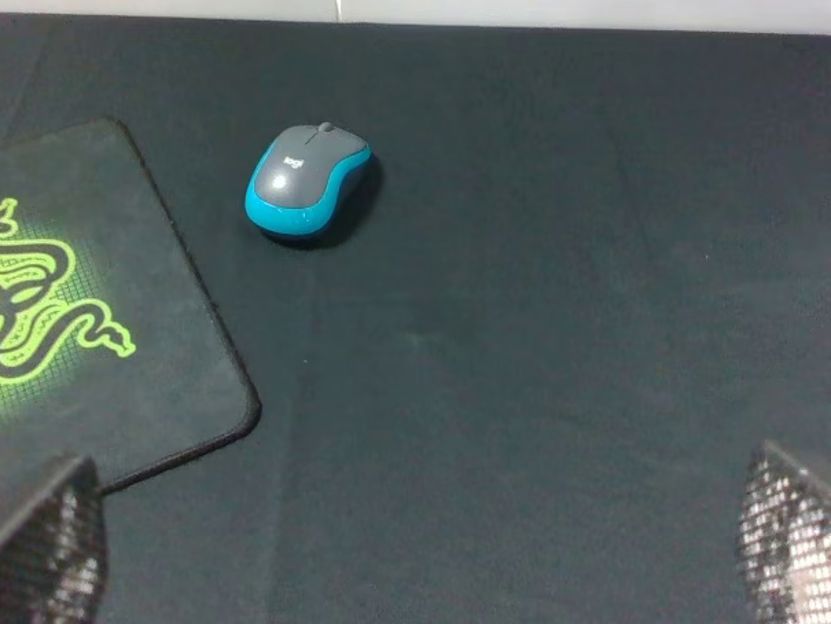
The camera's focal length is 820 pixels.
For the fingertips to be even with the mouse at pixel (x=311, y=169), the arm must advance three hundred eighty-one millimetres.
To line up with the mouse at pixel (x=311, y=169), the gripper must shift left.
